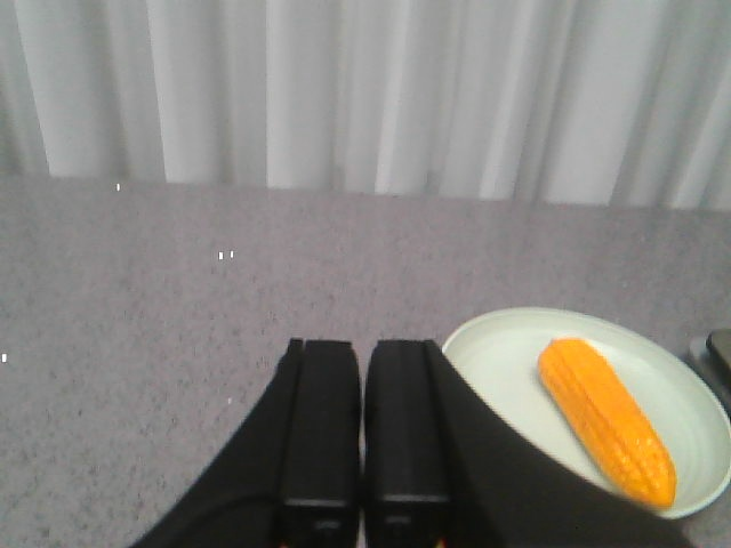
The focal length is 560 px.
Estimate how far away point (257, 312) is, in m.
0.507
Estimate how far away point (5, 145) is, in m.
0.743
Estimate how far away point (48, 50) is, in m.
0.661
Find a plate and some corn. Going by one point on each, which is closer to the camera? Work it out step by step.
Plate: at (493, 351), depth ~ 46.2 cm
Corn: at (602, 413), depth ~ 36.7 cm
Depths: 36.7 < 46.2
Answer: corn
